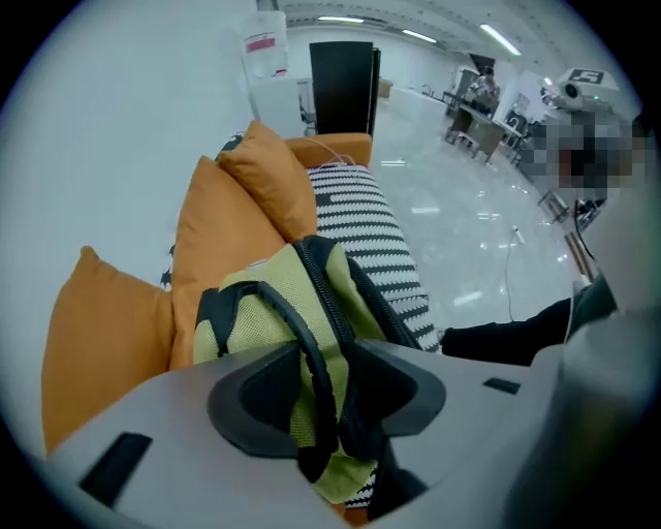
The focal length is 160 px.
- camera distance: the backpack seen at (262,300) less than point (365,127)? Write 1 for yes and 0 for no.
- 1
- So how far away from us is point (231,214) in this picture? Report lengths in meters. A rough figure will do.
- Point (231,214) sits about 0.26m away.
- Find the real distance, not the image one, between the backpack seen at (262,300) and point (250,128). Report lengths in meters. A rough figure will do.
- I get 0.66m.
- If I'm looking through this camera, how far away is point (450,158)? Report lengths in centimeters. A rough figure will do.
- Roughly 134cm from the viewpoint.
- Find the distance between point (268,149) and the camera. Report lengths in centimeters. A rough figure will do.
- About 35cm.
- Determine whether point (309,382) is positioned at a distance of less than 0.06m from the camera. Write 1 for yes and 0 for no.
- 0
